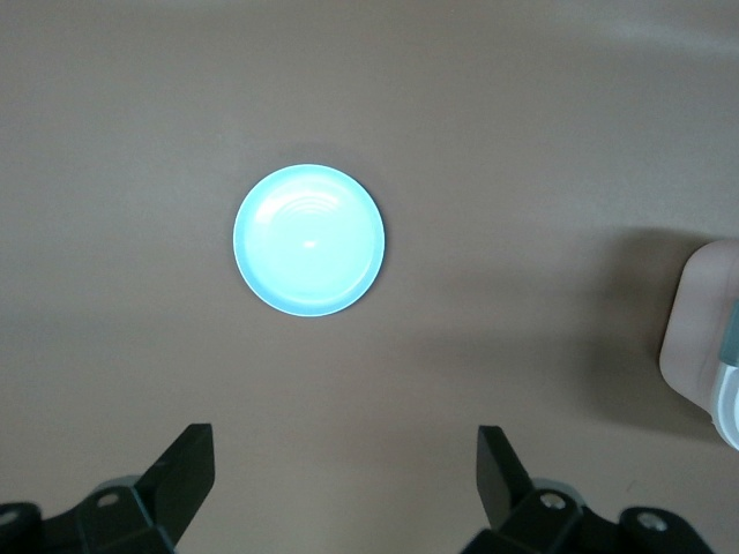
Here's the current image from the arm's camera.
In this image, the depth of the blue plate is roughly 55.5 cm.
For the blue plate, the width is 18.4 cm.
